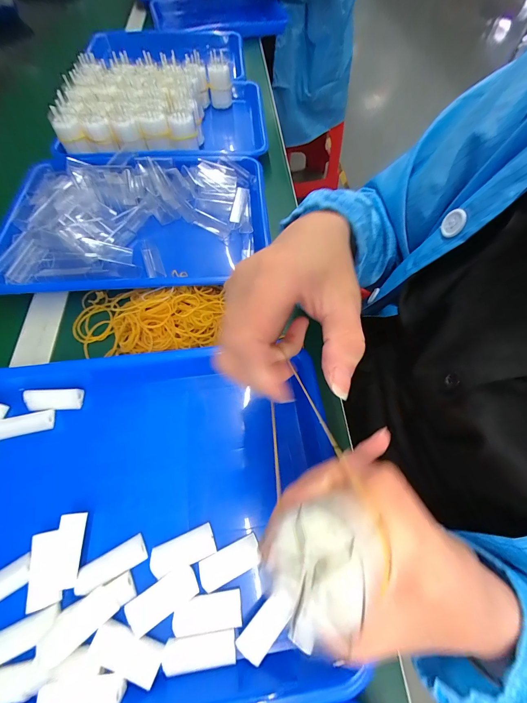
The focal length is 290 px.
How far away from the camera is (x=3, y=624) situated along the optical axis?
0.662 feet

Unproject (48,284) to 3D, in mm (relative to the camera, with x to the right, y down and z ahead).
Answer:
(-234, -73, 320)

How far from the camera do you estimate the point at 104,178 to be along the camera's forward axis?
39.7 cm

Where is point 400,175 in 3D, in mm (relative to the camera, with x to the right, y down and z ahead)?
(134, -172, 287)

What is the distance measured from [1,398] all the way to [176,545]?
0.210m

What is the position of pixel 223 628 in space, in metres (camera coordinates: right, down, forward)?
(-0.027, 0.190, 0.202)

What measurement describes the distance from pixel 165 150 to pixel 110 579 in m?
0.518

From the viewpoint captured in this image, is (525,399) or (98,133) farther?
(98,133)

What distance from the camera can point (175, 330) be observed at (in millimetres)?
299

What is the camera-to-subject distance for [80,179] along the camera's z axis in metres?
0.386

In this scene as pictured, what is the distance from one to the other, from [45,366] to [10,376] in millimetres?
32

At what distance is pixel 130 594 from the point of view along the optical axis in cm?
20.7

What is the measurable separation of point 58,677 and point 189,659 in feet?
0.257

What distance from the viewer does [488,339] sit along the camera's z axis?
178 mm

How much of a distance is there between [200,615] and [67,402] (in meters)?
0.207

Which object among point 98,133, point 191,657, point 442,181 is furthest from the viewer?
point 98,133

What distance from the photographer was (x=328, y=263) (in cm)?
16.1

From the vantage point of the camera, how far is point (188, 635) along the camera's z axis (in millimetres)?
199

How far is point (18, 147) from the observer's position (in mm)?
1017

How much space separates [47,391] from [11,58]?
87.6cm

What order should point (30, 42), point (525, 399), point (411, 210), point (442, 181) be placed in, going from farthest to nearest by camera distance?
1. point (30, 42)
2. point (411, 210)
3. point (442, 181)
4. point (525, 399)

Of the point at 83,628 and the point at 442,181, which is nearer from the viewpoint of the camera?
the point at 83,628
